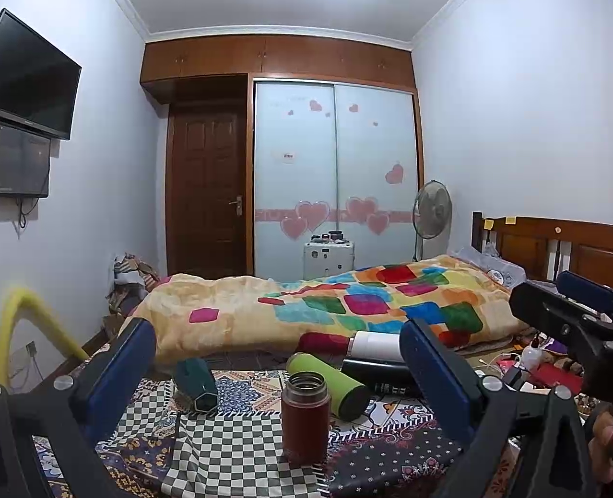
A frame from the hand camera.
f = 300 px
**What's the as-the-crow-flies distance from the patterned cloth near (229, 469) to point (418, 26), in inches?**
117.6 in

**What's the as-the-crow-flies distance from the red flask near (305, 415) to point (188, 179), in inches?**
115.2 in

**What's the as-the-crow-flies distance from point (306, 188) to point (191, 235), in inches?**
52.5 in

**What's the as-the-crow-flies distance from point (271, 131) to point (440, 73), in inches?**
60.5 in

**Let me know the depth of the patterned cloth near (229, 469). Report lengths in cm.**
29.2 cm

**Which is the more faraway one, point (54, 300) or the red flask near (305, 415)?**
point (54, 300)

